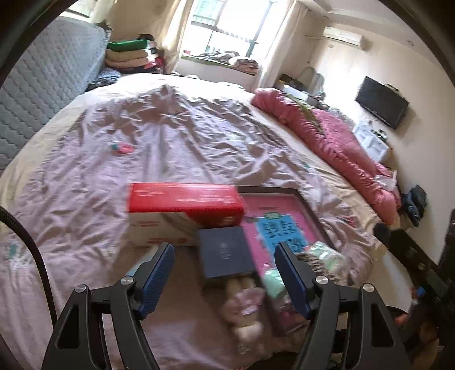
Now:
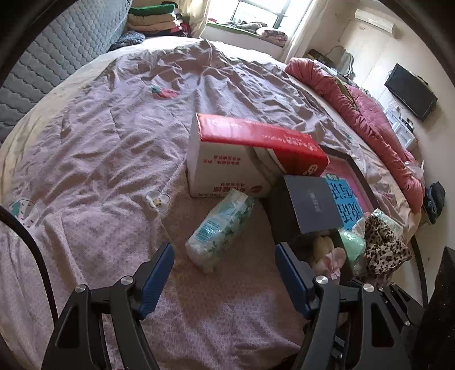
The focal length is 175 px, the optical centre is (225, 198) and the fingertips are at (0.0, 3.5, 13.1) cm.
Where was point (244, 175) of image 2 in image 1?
[167, 231]
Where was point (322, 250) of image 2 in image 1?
[232, 291]
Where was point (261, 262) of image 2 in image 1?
[185, 297]
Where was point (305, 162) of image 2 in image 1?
[219, 216]
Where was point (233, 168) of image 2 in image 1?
[155, 228]
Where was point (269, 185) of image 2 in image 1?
[191, 237]
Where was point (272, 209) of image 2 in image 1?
[198, 255]
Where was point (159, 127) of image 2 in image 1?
[114, 186]
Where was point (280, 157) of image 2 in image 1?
[192, 216]
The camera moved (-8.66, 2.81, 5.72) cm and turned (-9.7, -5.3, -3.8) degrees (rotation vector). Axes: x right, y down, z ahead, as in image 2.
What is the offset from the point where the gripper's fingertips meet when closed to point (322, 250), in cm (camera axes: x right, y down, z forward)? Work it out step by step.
In image 1: (232, 291)
Lens distortion: too large to triangulate
Depth by eye ≈ 16.9 cm
Right of the camera ≈ 10.9 cm
Down from the camera ≈ 5.8 cm
Offset = (right, down, depth) - fingertips = (10.9, 5.8, 16.9) - (0.0, 3.5, 13.1) = (10.9, 2.3, 3.8) cm
Between the fingers? no
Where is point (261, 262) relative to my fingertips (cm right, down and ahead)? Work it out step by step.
In image 1: (185, 297)
Lens distortion: too large to triangulate
Depth by eye ≈ 18.7 cm
Right of the camera ≈ 4.1 cm
Down from the camera ≈ 7.2 cm
Offset = (right, down, depth) - fingertips = (4.1, 7.2, 18.7) - (0.0, 3.5, 13.1) = (4.1, 3.7, 5.6) cm
Between the fingers? no
